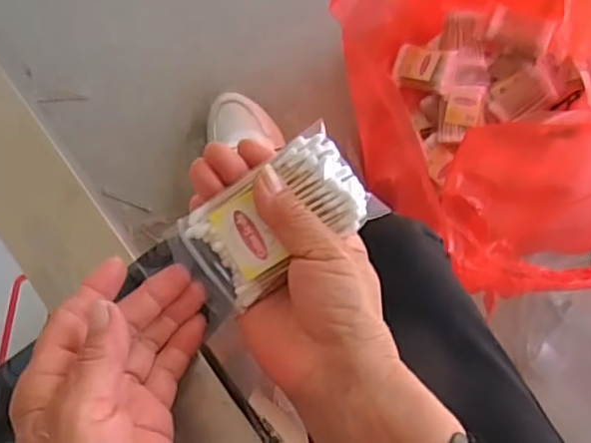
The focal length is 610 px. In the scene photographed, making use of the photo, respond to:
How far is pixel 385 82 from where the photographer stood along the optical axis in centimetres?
69.4

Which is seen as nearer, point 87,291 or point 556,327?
point 87,291

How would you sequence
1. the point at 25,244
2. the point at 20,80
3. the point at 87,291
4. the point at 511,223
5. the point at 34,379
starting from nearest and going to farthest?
the point at 34,379
the point at 87,291
the point at 25,244
the point at 511,223
the point at 20,80

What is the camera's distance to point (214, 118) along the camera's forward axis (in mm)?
788

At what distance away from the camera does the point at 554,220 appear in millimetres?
645

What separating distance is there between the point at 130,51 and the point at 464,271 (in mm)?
555

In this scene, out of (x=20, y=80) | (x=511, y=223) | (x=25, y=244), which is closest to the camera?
(x=25, y=244)

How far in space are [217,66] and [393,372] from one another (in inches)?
25.70

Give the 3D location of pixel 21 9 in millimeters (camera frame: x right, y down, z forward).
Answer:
(-386, -299, 849)

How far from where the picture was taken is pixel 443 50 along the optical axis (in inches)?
30.27

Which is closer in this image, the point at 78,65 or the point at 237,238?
the point at 237,238

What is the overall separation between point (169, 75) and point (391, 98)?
334mm

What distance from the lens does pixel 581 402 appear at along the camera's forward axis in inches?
28.41

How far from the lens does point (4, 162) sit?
0.352m

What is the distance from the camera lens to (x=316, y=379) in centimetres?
28.1

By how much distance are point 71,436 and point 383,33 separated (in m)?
0.641

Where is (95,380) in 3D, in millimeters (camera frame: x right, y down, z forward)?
(-82, 65, 247)

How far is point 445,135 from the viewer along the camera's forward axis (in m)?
0.756

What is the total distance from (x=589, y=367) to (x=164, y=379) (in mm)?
571

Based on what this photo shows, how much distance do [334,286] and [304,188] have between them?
6.0 centimetres

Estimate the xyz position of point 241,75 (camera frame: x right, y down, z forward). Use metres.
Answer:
(-0.075, -0.201, 0.841)

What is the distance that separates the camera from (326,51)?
2.710 ft

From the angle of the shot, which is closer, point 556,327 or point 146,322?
point 146,322
